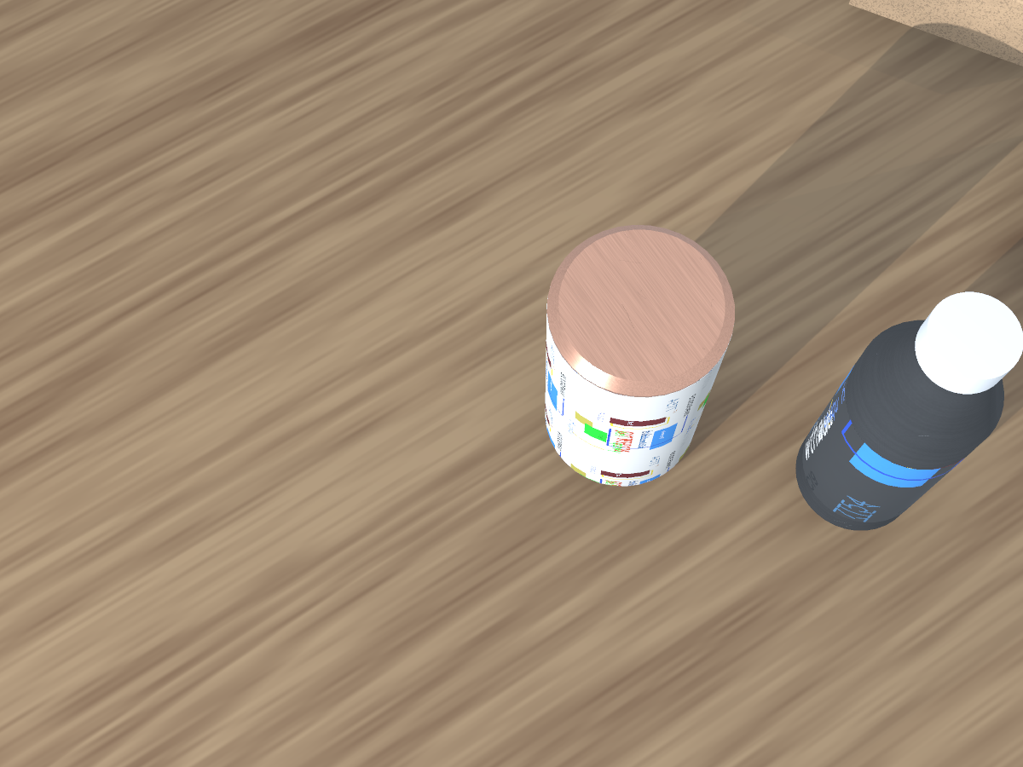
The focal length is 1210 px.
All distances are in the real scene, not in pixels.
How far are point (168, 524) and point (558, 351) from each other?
0.678 feet

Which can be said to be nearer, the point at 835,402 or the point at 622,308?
the point at 622,308

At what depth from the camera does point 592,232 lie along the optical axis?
568 mm

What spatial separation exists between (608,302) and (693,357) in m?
0.035

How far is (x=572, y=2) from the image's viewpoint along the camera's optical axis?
614 millimetres

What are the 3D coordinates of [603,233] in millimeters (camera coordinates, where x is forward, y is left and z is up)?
(433, -33, 54)

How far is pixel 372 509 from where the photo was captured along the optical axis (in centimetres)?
52.3

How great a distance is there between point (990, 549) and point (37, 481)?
41.2cm

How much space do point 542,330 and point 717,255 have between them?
90 millimetres

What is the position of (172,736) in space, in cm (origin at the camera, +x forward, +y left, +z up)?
(49.2, 13.8, -14.4)

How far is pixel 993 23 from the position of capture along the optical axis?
57.8cm

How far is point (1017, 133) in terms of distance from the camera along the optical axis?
1.910 feet

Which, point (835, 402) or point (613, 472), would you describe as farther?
point (613, 472)

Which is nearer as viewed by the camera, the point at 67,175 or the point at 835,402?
the point at 835,402

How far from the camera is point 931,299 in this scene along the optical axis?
1.813ft

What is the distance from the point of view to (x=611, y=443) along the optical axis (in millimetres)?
467

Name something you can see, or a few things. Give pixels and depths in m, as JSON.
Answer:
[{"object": "can", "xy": [632, 351], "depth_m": 0.415}]

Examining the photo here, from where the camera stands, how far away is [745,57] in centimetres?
60.0
